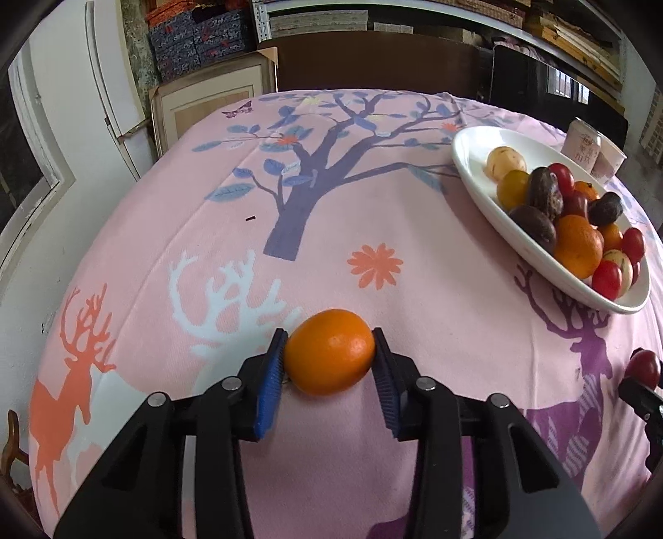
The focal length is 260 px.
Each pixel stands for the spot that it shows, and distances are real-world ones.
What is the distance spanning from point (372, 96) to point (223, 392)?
449 mm

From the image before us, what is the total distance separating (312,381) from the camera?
97mm

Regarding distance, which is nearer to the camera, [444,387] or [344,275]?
[444,387]

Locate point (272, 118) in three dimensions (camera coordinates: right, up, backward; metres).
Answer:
(-0.081, 0.228, -0.321)

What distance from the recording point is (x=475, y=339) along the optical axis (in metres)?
0.120

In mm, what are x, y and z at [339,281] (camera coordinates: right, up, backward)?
(7, -5, -150)

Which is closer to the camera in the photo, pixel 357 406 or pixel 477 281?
pixel 357 406

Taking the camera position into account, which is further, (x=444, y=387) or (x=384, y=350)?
(x=384, y=350)

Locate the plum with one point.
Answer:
(643,366)

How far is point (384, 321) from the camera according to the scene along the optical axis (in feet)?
0.435

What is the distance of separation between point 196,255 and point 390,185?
16.3 centimetres

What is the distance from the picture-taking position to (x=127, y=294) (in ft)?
0.477

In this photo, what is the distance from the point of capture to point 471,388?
0.106 metres

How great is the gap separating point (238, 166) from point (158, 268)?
138mm

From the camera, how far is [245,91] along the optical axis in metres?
0.801

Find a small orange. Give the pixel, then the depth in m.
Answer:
(329, 351), 0.098 m

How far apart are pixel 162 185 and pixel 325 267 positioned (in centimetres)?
22.0

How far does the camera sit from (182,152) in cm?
27.8

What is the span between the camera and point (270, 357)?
3.76 inches

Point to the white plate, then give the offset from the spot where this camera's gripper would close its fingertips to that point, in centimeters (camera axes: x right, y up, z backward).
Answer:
[472, 161], offset (13.8, 14.1, -6.8)
